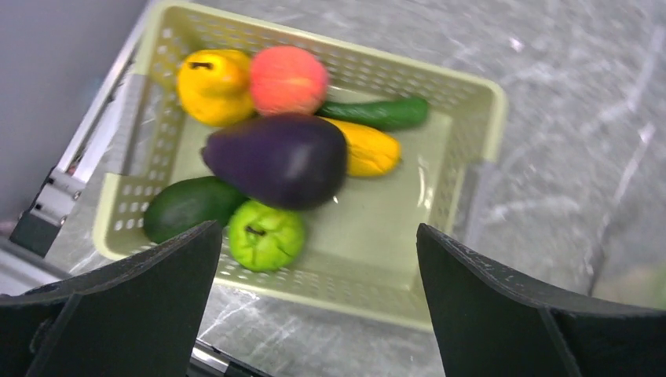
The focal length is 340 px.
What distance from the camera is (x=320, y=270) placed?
346 millimetres

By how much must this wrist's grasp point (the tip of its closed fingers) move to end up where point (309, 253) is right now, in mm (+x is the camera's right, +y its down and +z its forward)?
(-17, 47, 199)

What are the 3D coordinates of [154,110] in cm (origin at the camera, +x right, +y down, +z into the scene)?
(-15.1, -6.8, 28.7)

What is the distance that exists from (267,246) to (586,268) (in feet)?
1.132

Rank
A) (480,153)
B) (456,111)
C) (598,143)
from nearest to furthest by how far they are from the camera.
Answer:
(480,153)
(456,111)
(598,143)

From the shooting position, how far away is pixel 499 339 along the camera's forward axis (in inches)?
3.01

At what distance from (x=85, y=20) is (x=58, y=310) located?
0.373 meters

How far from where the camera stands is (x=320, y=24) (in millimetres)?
353

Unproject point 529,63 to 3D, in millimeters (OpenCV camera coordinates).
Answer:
(215, -139, 366)

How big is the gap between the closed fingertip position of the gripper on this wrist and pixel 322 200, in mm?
100

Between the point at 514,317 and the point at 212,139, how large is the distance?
26.0 centimetres

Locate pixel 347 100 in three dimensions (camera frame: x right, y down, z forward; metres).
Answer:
(0.016, -0.091, 0.344)

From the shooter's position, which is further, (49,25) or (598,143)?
(598,143)

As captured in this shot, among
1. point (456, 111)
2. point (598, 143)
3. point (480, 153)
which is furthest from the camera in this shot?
point (598, 143)

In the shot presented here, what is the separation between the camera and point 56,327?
0.061 m

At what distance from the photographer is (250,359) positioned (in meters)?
0.345

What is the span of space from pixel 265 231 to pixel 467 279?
210 mm

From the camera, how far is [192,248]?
0.389ft

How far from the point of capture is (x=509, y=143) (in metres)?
0.363

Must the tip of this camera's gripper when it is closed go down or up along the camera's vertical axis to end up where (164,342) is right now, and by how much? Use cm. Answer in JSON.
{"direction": "down", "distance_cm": 2.8}

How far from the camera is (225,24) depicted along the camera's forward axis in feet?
0.902

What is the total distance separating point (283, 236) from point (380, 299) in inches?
4.11

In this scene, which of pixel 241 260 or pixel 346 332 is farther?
pixel 346 332

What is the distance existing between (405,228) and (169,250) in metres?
0.279

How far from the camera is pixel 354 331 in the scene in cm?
35.2

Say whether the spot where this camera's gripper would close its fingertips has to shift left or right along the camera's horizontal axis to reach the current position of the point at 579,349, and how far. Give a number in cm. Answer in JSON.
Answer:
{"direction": "right", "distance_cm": 4.5}
